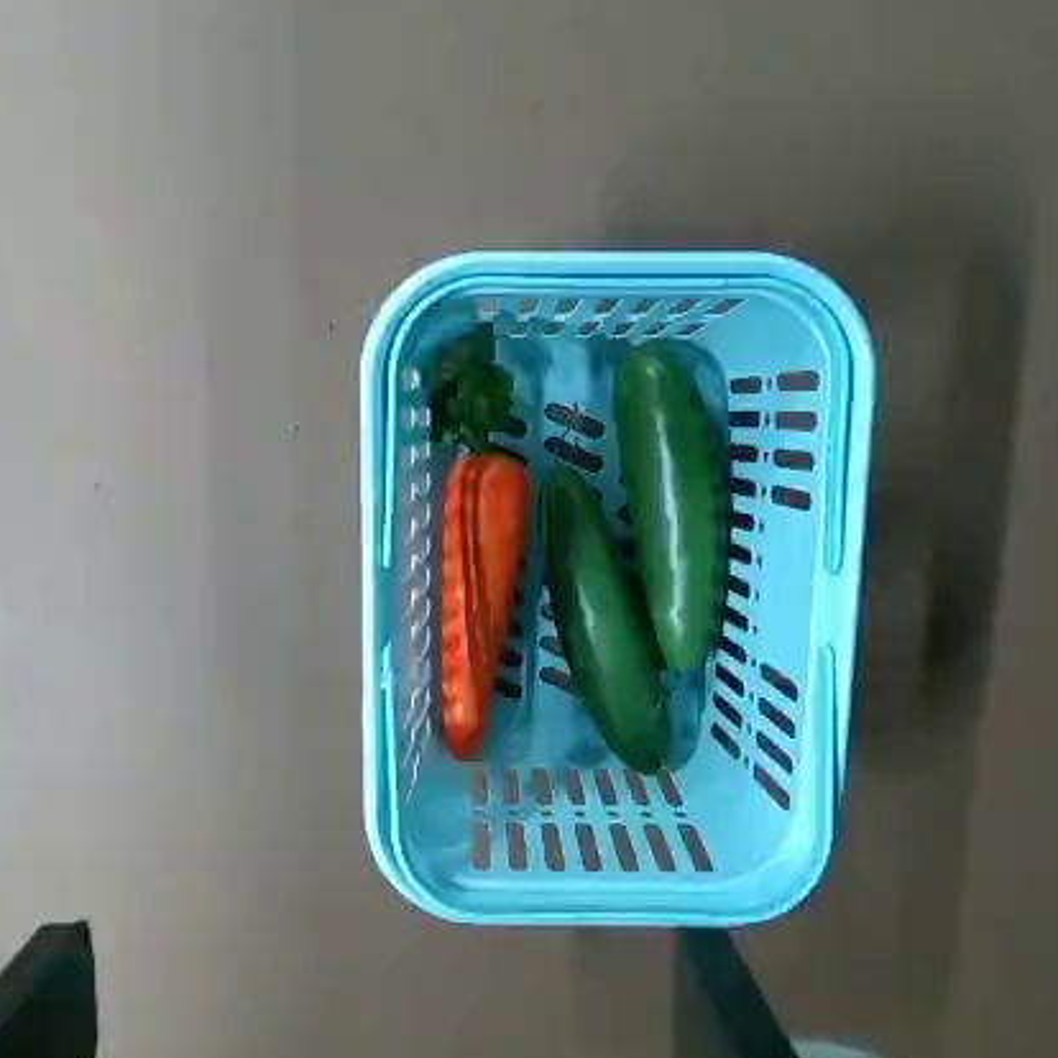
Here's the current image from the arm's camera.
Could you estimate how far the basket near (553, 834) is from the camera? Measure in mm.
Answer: 477 millimetres.
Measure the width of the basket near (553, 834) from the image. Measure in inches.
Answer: I'd estimate 8 inches.
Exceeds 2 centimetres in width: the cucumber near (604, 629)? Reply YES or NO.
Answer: YES.
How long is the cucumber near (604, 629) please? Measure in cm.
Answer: Estimated 16 centimetres.
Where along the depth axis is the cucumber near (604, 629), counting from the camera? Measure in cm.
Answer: Maybe 49 centimetres.
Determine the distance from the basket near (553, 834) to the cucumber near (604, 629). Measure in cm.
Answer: 10 centimetres or so.
